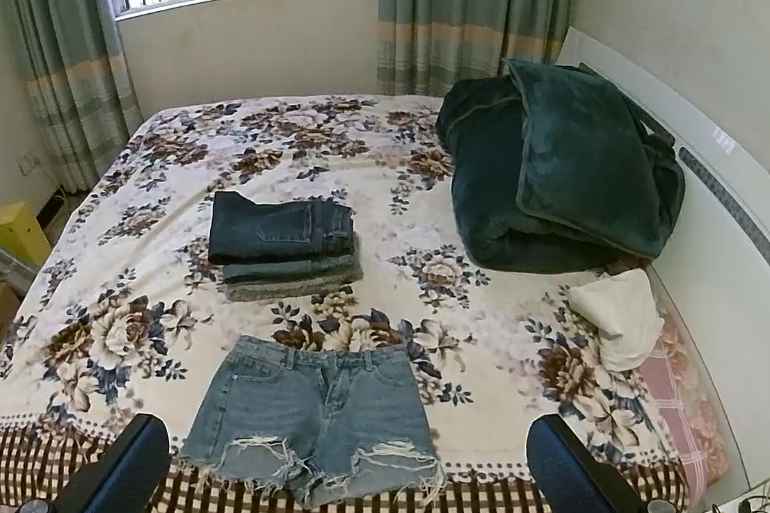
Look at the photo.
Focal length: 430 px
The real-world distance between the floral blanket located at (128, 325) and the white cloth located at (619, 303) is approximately 117.0cm.
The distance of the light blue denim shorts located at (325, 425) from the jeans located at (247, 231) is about 45.1cm.
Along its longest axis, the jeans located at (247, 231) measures 31.9cm.
